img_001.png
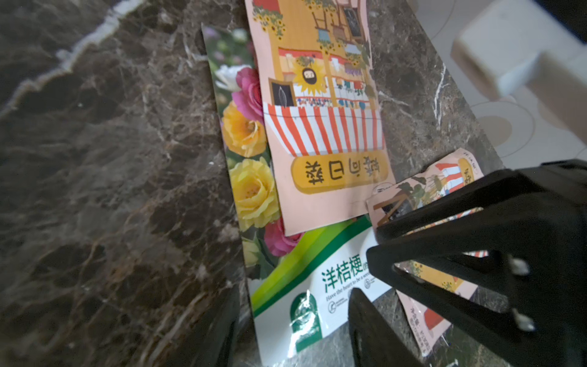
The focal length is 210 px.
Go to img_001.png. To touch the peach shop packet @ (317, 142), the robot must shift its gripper 0.017 meters to the right, 0.048 meters up and 0.072 meters forward.
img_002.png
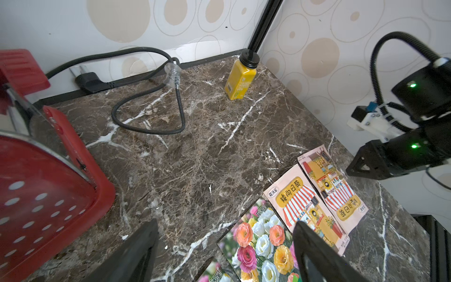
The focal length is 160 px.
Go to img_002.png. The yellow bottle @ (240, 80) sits 0.313 meters from the gripper's fingertips.
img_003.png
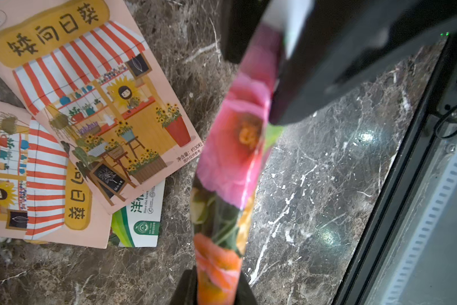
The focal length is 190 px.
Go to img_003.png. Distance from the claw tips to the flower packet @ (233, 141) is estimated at 0.073 meters.
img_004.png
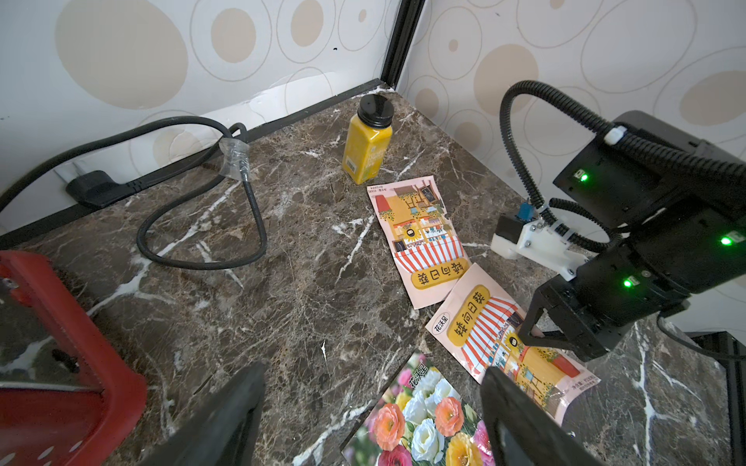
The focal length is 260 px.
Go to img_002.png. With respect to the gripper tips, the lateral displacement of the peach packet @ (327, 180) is 0.248 meters to the right.
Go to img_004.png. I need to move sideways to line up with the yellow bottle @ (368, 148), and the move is 0.003 meters to the left.
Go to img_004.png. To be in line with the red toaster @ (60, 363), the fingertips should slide 0.196 meters to the left.
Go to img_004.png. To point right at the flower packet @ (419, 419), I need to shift 0.048 meters to the right and 0.180 meters down.
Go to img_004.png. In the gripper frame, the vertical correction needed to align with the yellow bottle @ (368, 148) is 0.027 meters up.
